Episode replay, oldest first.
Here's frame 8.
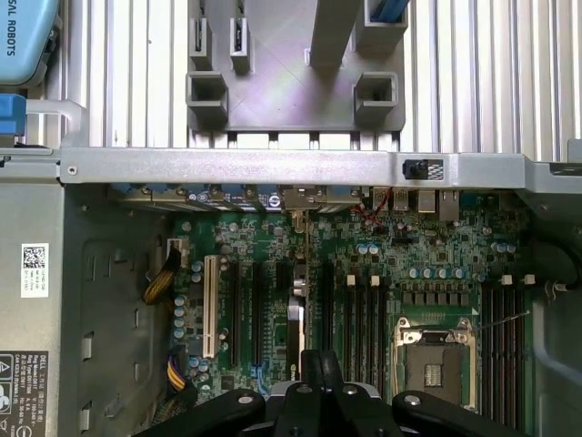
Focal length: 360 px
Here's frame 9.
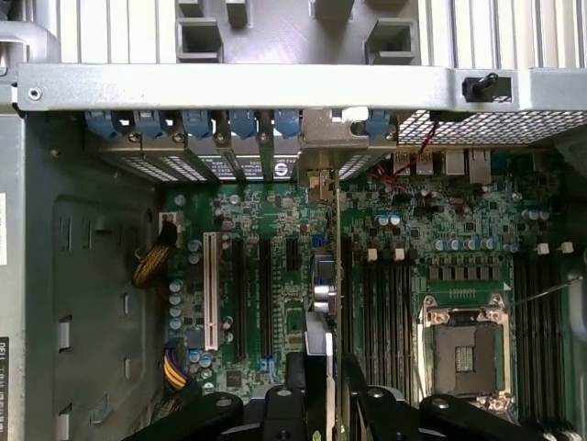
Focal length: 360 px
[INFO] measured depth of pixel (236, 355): 0.276 m
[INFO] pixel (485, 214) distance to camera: 0.292 m
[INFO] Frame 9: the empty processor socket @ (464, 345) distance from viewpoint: 0.285 m
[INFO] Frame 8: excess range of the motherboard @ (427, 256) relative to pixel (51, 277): 0.152 m
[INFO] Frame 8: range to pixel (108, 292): 0.218 m
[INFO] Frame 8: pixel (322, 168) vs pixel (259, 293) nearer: Pixel (322, 168)
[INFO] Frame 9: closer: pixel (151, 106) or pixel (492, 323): Pixel (151, 106)
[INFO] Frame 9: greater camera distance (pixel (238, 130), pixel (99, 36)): Pixel (99, 36)
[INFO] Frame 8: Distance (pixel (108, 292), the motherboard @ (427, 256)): 0.257 m
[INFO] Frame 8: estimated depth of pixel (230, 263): 0.314 m
